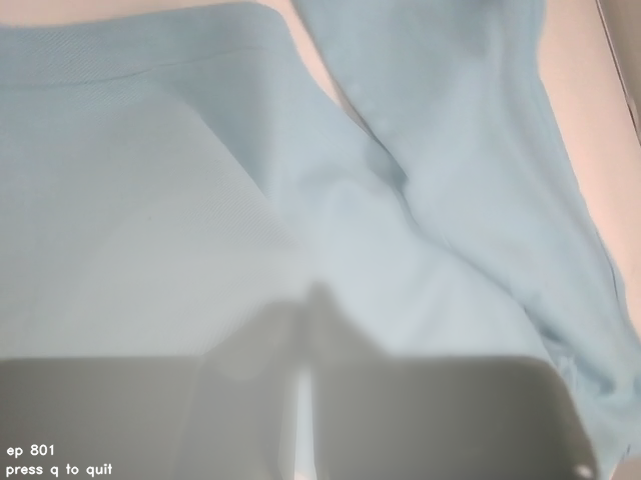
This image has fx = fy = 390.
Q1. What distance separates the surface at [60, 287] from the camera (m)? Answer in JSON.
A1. {"value_m": 0.182}

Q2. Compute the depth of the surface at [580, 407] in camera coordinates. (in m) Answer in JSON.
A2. {"value_m": 0.573}

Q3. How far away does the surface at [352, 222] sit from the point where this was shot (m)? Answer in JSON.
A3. {"value_m": 0.301}

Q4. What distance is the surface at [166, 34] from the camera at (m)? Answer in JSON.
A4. {"value_m": 0.211}

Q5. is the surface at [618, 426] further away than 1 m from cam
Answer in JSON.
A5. {"value": false}

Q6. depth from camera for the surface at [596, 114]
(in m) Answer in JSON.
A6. {"value_m": 0.495}

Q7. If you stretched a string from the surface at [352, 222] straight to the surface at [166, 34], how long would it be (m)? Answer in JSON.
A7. {"value_m": 0.170}

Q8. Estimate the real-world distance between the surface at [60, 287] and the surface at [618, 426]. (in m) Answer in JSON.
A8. {"value_m": 0.815}

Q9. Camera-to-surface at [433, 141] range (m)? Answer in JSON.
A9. {"value_m": 0.332}

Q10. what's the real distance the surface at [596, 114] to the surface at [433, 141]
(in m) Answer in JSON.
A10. {"value_m": 0.313}

